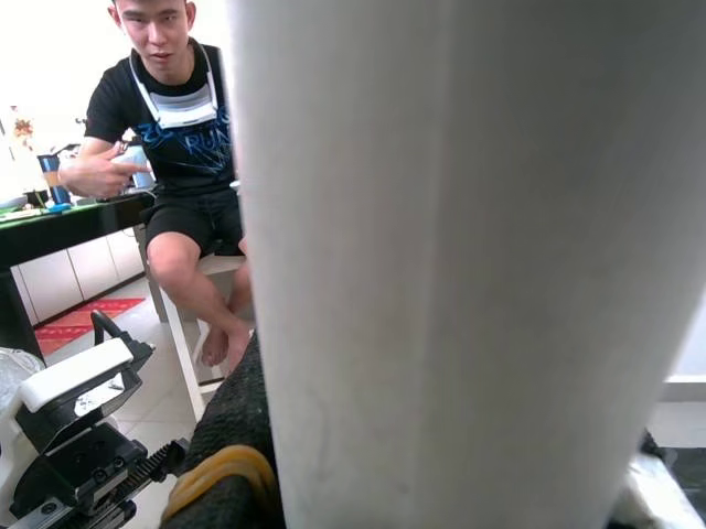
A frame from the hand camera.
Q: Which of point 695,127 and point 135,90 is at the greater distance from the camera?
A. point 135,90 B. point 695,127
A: A
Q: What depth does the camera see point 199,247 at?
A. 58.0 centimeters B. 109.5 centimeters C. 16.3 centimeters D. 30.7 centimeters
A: B
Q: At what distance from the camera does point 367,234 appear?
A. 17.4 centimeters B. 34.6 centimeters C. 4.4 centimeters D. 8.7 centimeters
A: C
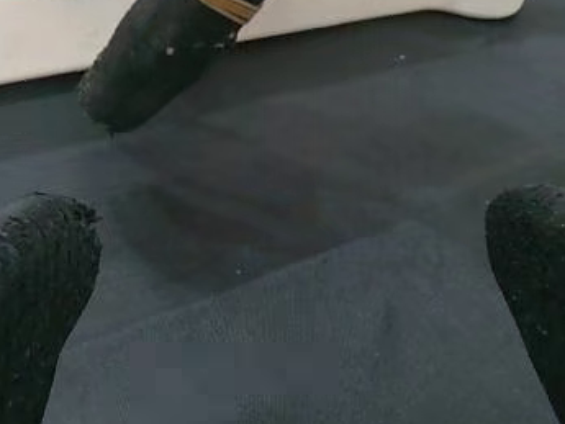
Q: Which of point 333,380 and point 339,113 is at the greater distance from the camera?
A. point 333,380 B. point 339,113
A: B
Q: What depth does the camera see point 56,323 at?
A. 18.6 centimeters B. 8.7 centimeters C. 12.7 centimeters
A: B
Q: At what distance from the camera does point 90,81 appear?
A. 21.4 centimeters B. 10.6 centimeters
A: A
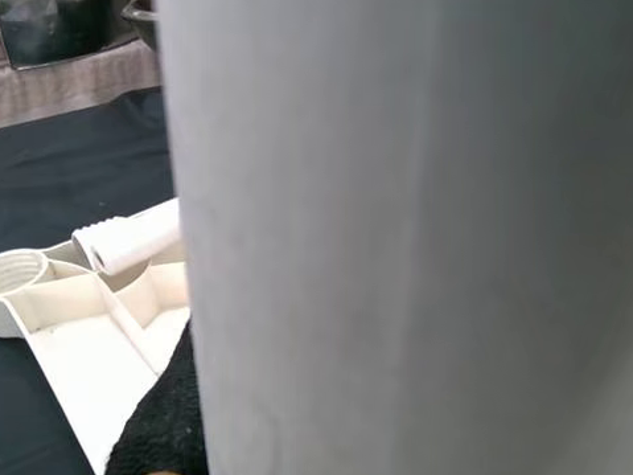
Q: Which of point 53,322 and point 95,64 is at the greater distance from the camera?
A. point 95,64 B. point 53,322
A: A
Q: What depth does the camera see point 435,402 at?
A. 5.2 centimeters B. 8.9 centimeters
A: A
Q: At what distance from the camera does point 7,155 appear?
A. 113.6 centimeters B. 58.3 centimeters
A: B
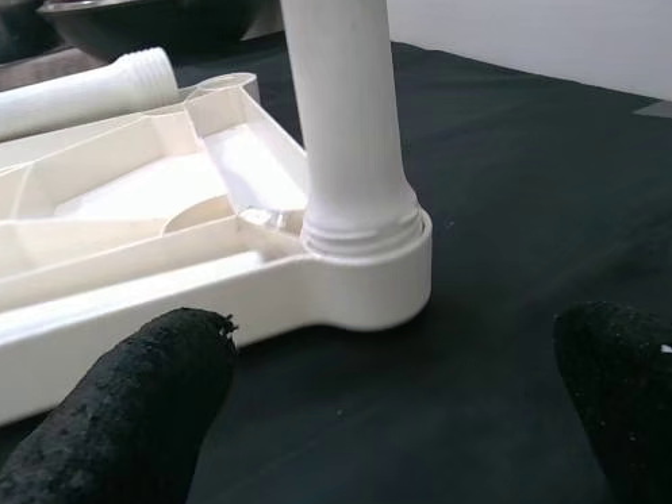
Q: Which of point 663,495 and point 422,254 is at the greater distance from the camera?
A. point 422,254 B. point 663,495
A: A
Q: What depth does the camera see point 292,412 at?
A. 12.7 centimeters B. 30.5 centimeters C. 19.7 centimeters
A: C
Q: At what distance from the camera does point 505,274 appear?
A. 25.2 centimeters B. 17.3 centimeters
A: A
